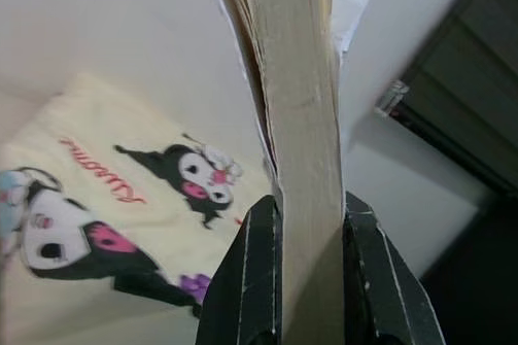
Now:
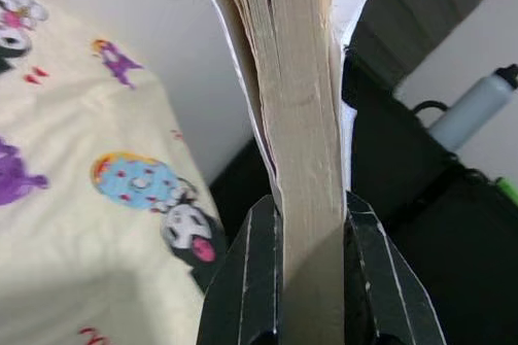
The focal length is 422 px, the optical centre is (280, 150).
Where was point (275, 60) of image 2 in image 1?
moved
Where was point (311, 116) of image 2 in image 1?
moved
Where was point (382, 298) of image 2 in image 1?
on the gripper
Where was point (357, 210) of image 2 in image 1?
on the gripper
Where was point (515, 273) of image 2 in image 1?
out of view
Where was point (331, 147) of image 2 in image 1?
moved
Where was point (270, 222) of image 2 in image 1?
on the gripper
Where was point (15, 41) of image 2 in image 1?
[222, 196]
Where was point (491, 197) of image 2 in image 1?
out of view
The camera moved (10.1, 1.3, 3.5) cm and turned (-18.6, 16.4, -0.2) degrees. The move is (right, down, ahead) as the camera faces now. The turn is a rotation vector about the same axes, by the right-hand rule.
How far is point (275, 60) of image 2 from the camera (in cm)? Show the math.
In image 1: it moved, so can't triangulate
Depth ≈ 10.4 cm
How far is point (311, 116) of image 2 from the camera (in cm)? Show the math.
In image 1: it moved, so can't triangulate
Depth ≈ 9.8 cm
